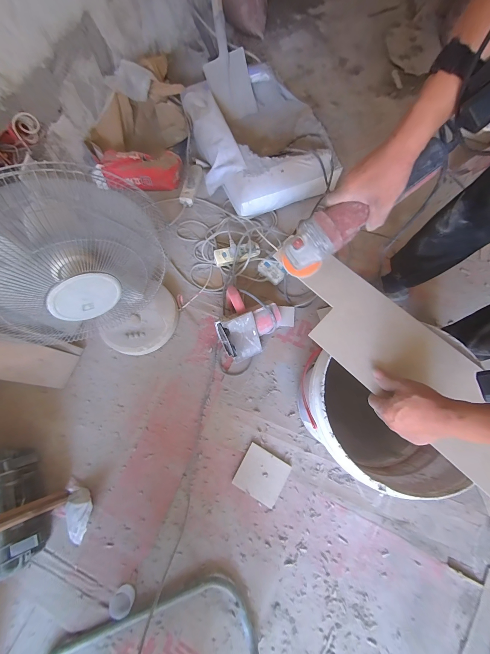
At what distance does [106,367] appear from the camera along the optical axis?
819 millimetres

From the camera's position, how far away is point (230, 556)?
67.0cm

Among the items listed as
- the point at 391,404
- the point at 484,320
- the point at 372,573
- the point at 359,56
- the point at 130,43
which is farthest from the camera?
the point at 359,56

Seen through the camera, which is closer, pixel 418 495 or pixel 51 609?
pixel 418 495

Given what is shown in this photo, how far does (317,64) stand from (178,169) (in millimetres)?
866

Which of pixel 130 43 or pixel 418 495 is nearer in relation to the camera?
pixel 418 495

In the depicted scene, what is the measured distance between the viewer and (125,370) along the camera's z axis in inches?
32.26

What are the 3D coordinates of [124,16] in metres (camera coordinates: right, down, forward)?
(-0.424, -1.093, 0.900)

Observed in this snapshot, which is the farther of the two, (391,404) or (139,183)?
(139,183)

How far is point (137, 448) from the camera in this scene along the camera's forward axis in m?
0.75

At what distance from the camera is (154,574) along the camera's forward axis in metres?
0.66

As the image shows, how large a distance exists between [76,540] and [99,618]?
0.612ft

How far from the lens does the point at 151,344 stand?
80.1cm

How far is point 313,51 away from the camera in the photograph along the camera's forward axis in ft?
3.91

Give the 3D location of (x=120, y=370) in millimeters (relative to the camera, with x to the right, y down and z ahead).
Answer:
(-400, 141, 819)

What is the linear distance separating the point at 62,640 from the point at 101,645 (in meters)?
0.09

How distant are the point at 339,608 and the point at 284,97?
5.544ft

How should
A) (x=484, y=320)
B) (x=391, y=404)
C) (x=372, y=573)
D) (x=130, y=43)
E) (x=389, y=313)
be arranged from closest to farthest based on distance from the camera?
(x=391, y=404) → (x=389, y=313) → (x=484, y=320) → (x=372, y=573) → (x=130, y=43)

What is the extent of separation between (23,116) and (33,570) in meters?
1.25

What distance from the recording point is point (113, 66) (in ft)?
2.97

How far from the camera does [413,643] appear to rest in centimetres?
57.3

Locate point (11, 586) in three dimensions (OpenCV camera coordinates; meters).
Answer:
(-0.605, 0.670, 0.659)

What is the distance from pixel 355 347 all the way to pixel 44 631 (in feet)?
3.30
